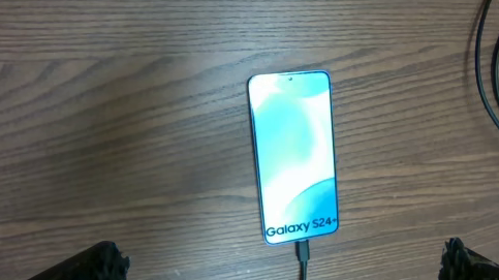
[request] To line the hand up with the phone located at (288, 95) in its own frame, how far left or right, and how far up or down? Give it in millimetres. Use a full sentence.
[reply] The alignment correction needed for the phone located at (288, 95) in the gripper frame is 3 millimetres to the right and 23 millimetres down.
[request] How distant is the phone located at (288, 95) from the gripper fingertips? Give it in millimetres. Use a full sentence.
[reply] The gap from the gripper tips to the phone located at (288, 95) is around 218 millimetres.
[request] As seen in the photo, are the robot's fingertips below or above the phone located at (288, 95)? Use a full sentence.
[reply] The robot's fingertips appear below the phone located at (288, 95) in the photo.
